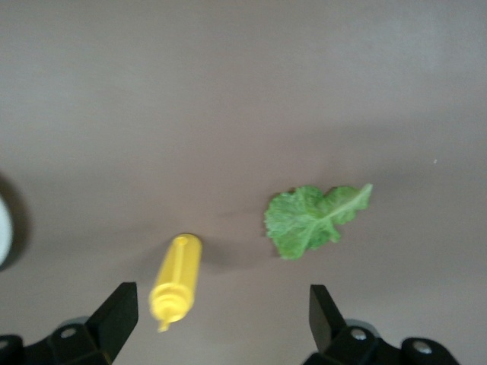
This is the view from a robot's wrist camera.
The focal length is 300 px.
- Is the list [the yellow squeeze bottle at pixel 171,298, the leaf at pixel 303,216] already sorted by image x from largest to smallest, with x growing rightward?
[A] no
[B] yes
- [A] no
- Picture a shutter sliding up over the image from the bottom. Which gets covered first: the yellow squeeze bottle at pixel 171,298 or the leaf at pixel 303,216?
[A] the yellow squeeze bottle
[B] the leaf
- [A] the yellow squeeze bottle
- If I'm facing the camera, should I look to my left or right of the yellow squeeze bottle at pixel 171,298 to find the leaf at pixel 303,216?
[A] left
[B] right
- [A] left
